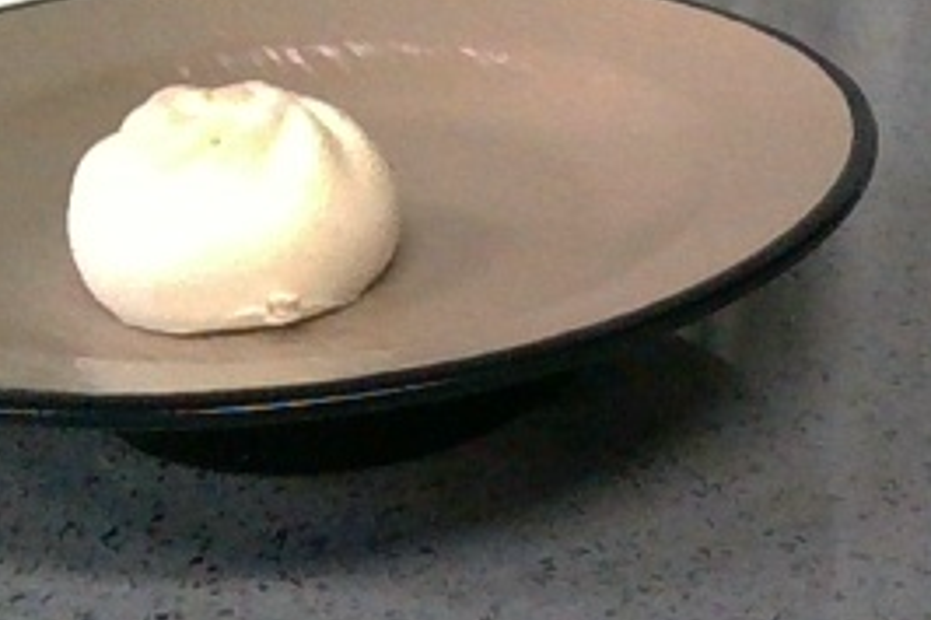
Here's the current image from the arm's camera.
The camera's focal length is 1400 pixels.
Before grasping, the arm should get the off-white bun near (239, 204) into the image centre. Should the camera yaw left or right?
=> left
If you stood behind the camera looking the way it points, which hand would be on the side of the plate near (610, 152): right or left?
=> right
